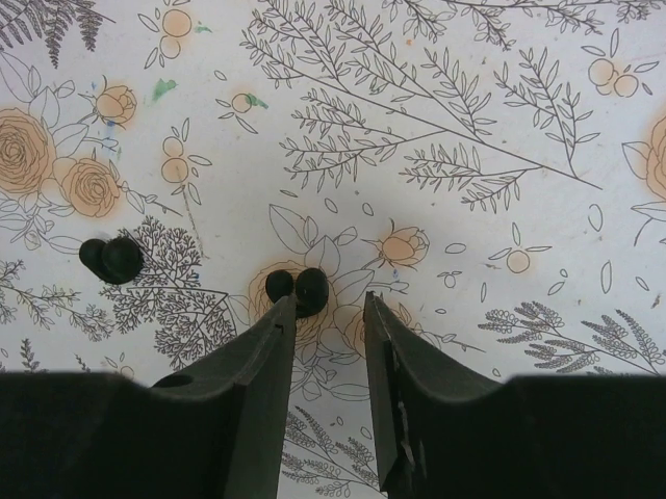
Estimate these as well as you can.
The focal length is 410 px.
Along the camera's viewing axis, the black earbud at pixel x=114, y=260 is 17.8 centimetres out.
A gripper closing on the black earbud at pixel x=114, y=260 needs an opening of about 2.4 centimetres.
